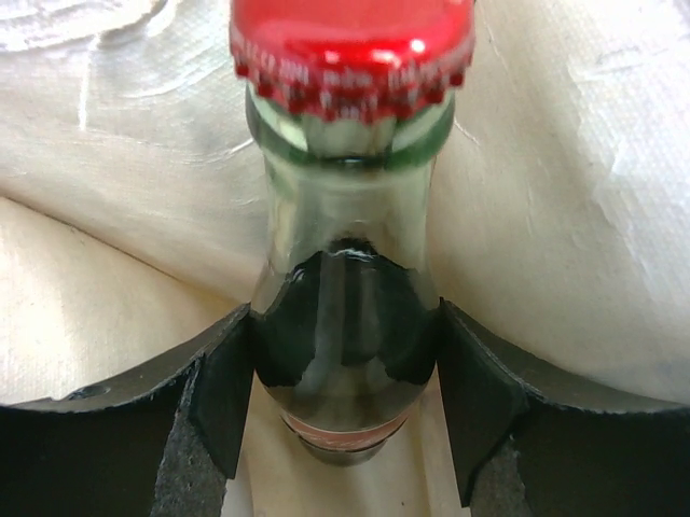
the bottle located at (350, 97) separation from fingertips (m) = 0.09
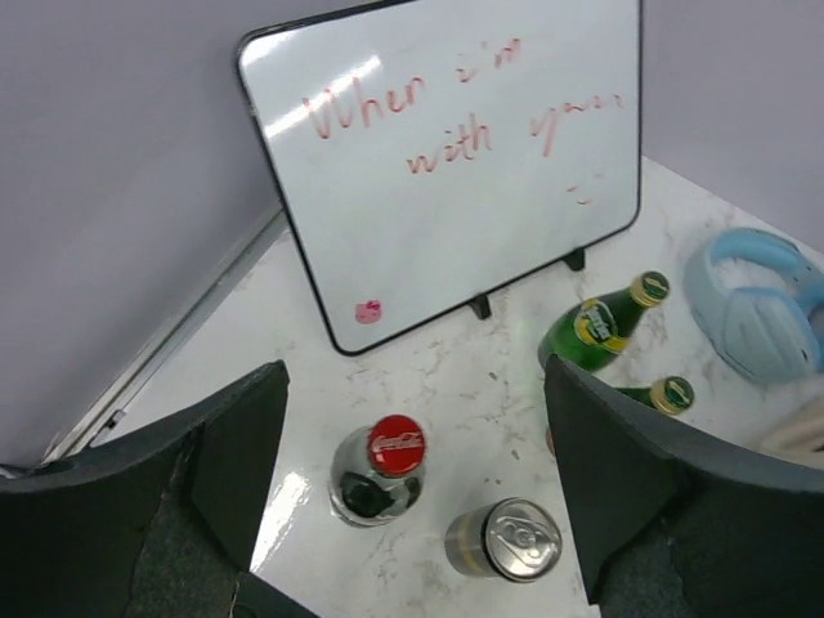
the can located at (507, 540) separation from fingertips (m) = 0.25
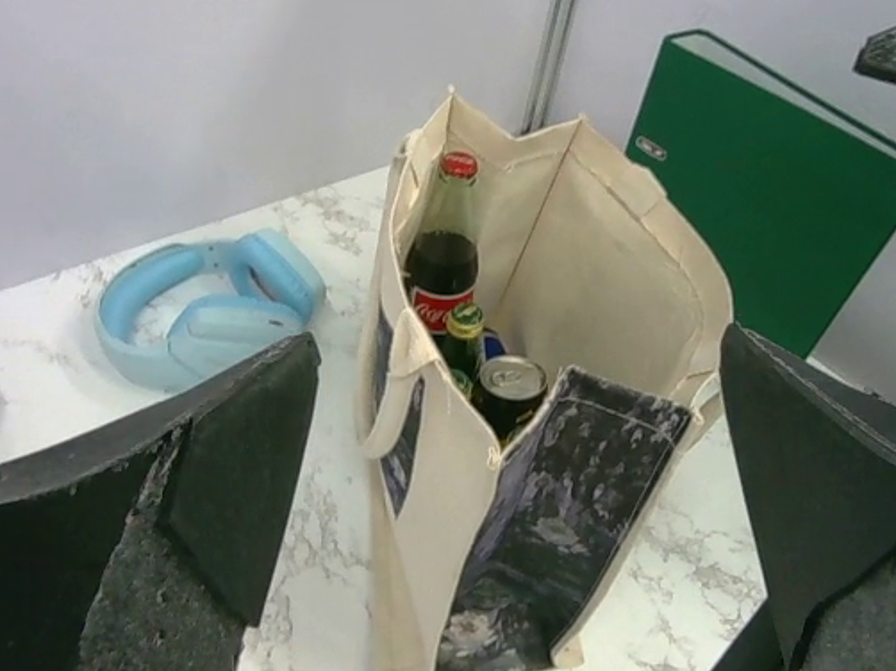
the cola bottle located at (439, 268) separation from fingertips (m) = 0.43
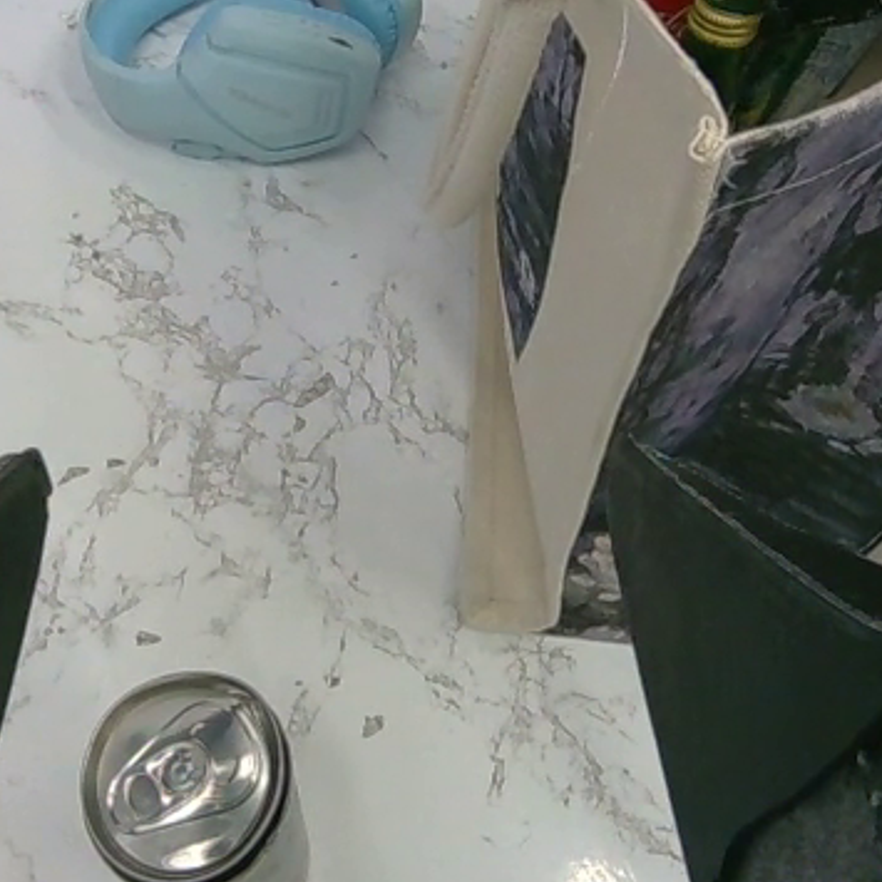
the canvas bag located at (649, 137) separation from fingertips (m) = 0.11
